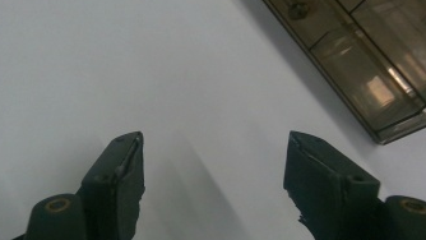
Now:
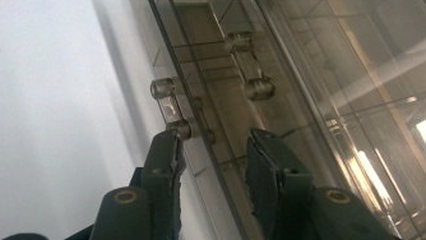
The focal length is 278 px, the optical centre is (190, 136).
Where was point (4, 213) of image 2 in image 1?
[140, 96]
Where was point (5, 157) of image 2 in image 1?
[121, 45]
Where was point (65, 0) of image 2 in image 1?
out of view
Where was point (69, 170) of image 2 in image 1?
[184, 55]
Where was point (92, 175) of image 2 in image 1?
[206, 59]
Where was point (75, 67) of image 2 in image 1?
out of view
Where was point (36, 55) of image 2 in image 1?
out of view
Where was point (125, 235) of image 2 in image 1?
on the gripper
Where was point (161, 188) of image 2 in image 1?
on the gripper
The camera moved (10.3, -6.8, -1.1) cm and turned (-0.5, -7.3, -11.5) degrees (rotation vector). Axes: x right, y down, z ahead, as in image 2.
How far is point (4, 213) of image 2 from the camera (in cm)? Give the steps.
Same point in image 1: (140, 96)
Lens distortion: small
Without the rotation = (140, 96) rotated by (0.5, 7.3, 11.5) degrees = (185, 89)
Shift in x = 185 - 4 = 181 px
Pixels from centre = 185 - 190 = -5 px
Depth = (focal length · move right - pixels from centre · move ahead) / shift = (278 · 10.3 - (-5) · (-1.1)) / 181 = (2863.4 - 5.5) / 181 = 2857.9 / 181 = 15.8 cm
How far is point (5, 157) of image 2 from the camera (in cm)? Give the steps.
Same point in image 1: (121, 45)
Lens distortion: small
Without the rotation = (121, 45) rotated by (0.5, 7.3, 11.5) degrees = (177, 36)
Shift in x = 177 - 5 = 172 px
Pixels from centre = 177 - 190 = -13 px
Depth = (focal length · move right - pixels from centre · move ahead) / shift = (278 · 10.3 - (-13) · (-1.1)) / 172 = (2863.4 - 14.3) / 172 = 2849.1 / 172 = 16.6 cm
